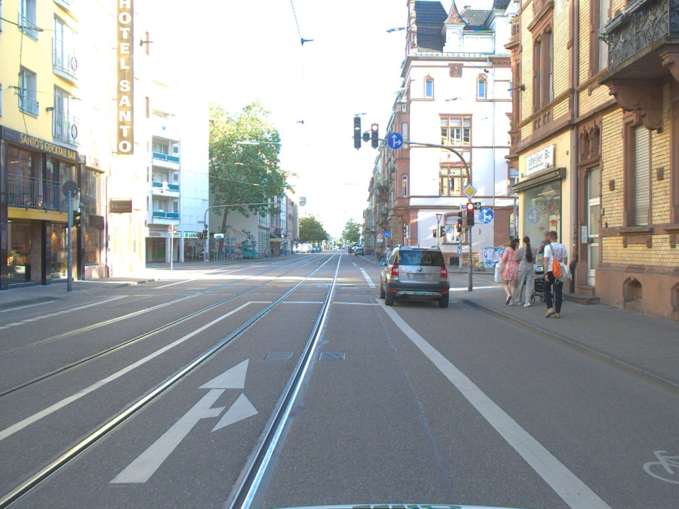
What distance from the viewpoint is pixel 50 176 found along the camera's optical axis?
28.5 meters

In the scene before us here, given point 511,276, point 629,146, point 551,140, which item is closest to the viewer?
point 629,146

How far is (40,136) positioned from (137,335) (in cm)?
1784

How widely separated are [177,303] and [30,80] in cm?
1295

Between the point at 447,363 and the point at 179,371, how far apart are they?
343cm

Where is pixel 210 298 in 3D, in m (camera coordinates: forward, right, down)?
(20.77, -3.86, 1.25)

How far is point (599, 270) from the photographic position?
16.5m

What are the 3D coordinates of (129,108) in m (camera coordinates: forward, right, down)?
(34.49, -10.40, -6.92)

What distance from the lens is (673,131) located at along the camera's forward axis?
1289cm

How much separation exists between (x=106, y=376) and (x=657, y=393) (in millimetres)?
6086

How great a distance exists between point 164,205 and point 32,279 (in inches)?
1856

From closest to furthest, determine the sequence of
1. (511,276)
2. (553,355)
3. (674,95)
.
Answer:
(553,355), (674,95), (511,276)

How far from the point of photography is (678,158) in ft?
42.2

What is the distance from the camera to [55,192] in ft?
95.1

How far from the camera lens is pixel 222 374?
25.7ft

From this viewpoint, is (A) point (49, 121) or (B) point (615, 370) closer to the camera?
(B) point (615, 370)

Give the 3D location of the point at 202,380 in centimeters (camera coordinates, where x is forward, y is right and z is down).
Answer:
(750, -148, 130)

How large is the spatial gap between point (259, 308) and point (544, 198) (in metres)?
13.0

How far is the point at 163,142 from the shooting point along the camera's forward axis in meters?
71.7

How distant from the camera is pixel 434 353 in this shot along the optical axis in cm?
989

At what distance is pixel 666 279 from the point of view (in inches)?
511

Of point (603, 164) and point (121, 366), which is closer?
point (121, 366)

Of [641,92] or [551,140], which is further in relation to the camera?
[551,140]
